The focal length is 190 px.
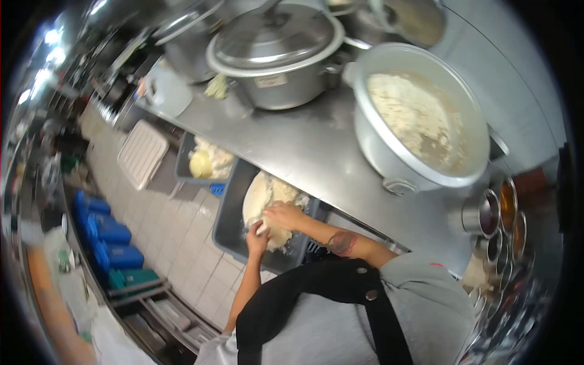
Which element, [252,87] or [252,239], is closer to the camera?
[252,87]

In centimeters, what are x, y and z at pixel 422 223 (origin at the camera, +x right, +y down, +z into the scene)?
(51.1, 12.6, 55.3)

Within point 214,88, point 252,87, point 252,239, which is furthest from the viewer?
point 214,88

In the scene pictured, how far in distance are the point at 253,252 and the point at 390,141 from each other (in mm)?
470

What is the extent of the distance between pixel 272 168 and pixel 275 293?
0.423 metres

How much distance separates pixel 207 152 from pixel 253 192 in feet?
1.076

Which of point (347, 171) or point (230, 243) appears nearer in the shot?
point (347, 171)

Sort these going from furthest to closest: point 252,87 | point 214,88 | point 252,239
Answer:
point 214,88 → point 252,239 → point 252,87

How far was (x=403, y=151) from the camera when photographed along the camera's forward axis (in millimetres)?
315

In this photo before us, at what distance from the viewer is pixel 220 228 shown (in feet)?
2.384

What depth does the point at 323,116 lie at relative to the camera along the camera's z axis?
2.055ft

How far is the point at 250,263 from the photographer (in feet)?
1.678

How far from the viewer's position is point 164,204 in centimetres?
168.5

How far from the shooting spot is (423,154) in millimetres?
445

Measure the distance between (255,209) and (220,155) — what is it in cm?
30.3

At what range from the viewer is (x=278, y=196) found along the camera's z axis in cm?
80.0

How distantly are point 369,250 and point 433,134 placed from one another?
44.3 cm

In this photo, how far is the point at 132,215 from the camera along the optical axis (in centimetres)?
179.8

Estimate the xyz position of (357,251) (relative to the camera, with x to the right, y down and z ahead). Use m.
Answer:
(0.158, 0.135, 0.372)

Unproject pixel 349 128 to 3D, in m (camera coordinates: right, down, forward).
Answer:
(0.229, -0.216, 0.613)

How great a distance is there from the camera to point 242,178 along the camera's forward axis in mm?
791

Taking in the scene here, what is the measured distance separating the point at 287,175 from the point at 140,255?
2.085 metres
